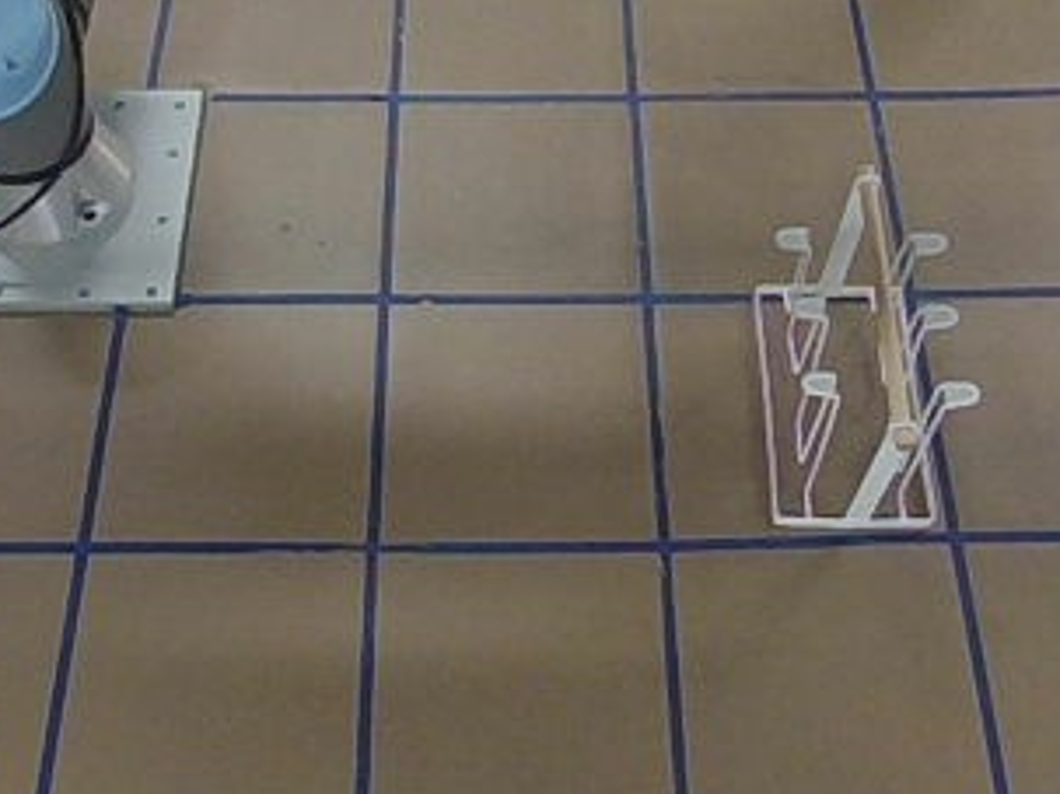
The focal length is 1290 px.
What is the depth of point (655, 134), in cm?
126.9
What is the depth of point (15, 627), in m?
1.029
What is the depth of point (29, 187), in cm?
113.1
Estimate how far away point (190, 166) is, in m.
1.249
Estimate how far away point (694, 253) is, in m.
1.203
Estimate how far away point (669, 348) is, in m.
1.147
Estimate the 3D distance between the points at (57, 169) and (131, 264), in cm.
10.9
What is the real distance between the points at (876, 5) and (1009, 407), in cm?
47.6
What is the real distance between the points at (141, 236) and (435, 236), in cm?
27.3
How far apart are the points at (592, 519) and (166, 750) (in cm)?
38.0
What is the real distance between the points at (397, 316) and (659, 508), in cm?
29.5
